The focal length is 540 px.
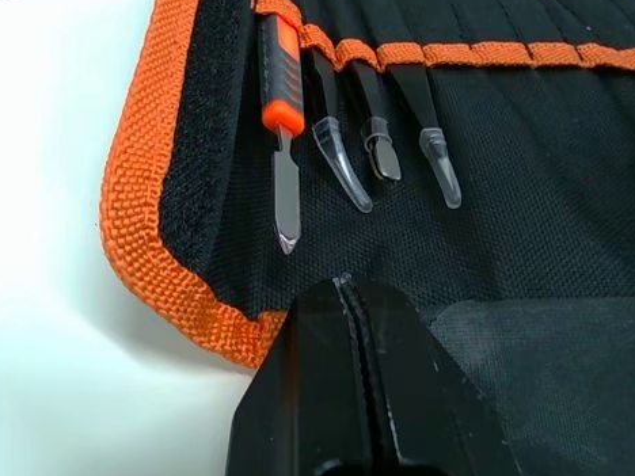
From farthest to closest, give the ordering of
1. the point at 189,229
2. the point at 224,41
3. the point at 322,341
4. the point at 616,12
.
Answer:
the point at 616,12
the point at 224,41
the point at 189,229
the point at 322,341

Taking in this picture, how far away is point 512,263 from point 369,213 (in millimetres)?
32

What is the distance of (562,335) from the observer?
0.345 feet

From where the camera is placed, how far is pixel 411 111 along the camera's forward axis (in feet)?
0.465

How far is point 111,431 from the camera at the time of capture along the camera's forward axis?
0.276 ft

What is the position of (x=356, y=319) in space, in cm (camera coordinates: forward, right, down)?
(7.8, 0.6, 1.2)

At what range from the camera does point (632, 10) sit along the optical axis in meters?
0.188

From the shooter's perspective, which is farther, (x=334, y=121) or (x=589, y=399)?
(x=334, y=121)

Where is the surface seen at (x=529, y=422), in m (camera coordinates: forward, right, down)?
(0.095, 0.037, 0.033)

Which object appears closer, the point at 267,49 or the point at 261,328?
the point at 261,328

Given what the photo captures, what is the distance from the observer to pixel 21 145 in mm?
127

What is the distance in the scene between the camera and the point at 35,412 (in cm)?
8.7

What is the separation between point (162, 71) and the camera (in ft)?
0.337

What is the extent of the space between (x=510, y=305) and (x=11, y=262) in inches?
3.99

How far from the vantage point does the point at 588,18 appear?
0.609 feet

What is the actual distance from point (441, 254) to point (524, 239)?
2.0cm

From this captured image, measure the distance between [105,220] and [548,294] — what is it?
8.6 centimetres

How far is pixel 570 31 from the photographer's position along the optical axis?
17.7 cm

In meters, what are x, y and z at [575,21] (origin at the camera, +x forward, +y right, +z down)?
(0.182, 0.087, -0.073)

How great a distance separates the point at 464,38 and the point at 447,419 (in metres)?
0.138

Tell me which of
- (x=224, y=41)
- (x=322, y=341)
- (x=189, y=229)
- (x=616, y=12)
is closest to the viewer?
(x=322, y=341)

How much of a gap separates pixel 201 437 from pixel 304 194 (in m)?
0.058

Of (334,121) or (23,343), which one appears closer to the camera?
(23,343)
